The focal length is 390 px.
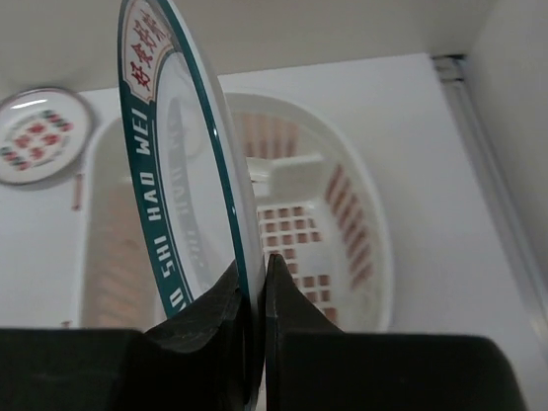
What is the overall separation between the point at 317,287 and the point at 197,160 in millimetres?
367

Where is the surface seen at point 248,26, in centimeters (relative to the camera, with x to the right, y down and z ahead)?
(-4.1, -28.8, 62.7)

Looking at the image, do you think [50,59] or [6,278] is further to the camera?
[50,59]

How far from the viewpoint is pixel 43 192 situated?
2.042 feet

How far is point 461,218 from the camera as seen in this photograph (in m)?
0.586

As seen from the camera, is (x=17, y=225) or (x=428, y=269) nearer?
(x=428, y=269)

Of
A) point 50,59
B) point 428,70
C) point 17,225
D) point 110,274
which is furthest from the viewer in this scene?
point 428,70

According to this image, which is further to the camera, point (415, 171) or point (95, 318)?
point (415, 171)

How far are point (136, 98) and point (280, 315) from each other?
0.187 m

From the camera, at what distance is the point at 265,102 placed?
495 mm

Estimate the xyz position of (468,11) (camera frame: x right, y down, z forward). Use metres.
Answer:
(0.327, -0.326, 0.651)

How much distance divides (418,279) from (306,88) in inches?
14.87

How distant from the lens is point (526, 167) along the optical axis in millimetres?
598

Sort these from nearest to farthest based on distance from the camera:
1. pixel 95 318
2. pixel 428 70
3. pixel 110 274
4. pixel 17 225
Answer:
pixel 95 318
pixel 110 274
pixel 17 225
pixel 428 70

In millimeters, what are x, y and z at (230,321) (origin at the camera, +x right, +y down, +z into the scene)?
(-9, 25, 82)

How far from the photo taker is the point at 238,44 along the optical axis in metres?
0.658

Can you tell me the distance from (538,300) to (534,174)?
189mm

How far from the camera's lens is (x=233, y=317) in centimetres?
8.5

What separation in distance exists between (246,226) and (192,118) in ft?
0.372

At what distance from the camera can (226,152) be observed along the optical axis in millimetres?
109

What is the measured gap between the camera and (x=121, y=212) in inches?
19.66

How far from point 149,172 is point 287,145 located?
318mm

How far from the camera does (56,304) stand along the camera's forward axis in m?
0.545
